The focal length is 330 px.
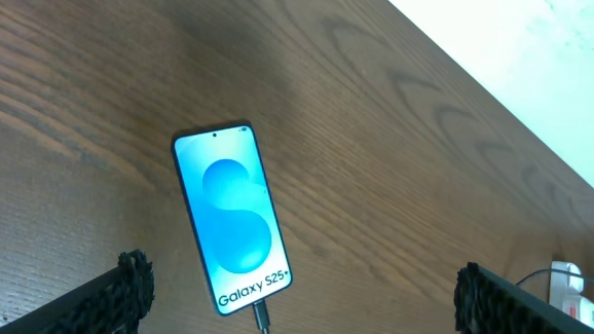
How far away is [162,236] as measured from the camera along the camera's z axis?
272 mm

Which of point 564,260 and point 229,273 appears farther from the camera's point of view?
point 564,260

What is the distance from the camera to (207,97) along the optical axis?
305 millimetres

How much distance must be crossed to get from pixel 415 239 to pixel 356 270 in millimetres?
101

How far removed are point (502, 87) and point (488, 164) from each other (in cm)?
13.1

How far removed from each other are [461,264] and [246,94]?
370 millimetres

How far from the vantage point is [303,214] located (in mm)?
340

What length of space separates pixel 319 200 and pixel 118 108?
0.203 m

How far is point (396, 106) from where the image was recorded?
0.429 meters

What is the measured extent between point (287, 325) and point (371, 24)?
366mm

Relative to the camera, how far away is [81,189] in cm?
24.9

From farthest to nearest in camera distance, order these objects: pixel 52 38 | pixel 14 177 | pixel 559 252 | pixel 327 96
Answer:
pixel 559 252, pixel 327 96, pixel 52 38, pixel 14 177

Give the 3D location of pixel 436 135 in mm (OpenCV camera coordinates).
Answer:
(195, -45, 463)

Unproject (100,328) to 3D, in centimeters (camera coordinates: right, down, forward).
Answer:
(-4.8, 3.9, 8.2)

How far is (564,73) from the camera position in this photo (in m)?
0.468

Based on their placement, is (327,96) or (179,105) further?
(327,96)

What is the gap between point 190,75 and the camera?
0.300m

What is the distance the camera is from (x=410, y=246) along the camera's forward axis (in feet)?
1.345

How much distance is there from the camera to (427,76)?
0.469 metres

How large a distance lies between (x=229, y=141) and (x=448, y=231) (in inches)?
12.80

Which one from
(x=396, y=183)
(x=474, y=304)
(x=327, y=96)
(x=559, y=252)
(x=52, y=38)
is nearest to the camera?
(x=474, y=304)

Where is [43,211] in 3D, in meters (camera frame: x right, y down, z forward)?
(-0.178, 0.031, 0.236)

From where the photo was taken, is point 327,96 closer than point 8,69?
No
